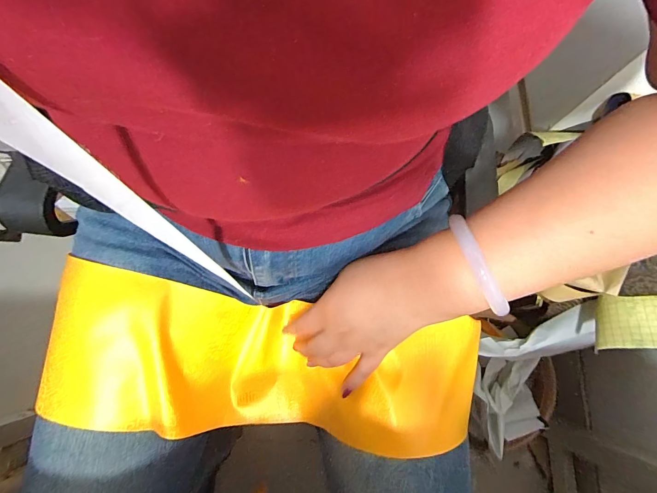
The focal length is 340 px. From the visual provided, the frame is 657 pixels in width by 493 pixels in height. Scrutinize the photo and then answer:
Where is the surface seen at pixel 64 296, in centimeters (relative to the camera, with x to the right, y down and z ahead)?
(-28.0, 5.2, 35.6)

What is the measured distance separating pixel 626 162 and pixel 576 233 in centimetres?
4.8

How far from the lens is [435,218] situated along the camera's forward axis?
40.2 centimetres

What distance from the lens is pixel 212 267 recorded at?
10.80 inches

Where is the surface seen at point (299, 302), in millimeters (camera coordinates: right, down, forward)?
(-33, 64, 379)

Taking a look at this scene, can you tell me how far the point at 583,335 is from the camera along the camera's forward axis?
0.546 m

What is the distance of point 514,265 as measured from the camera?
0.231m

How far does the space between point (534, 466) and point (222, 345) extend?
34.84 inches

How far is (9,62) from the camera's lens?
5.07 inches

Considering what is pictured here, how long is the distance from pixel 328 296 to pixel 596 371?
780 mm

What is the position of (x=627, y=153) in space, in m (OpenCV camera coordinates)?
(0.179, -0.055, 0.201)

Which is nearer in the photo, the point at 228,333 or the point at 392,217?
the point at 392,217

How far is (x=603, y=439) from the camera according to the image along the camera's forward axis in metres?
0.710

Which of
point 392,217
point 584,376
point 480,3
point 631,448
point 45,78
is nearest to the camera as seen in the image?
point 480,3

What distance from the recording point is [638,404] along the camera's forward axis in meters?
0.644

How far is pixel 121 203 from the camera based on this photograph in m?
0.189

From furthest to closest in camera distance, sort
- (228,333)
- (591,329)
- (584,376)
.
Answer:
1. (584,376)
2. (591,329)
3. (228,333)

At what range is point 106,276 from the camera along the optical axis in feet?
1.100

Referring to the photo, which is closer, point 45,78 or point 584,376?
point 45,78

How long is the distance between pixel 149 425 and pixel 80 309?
0.136 meters

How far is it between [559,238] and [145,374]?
0.368m

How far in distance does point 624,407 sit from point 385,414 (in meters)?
0.659

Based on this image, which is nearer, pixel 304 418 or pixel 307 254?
pixel 307 254
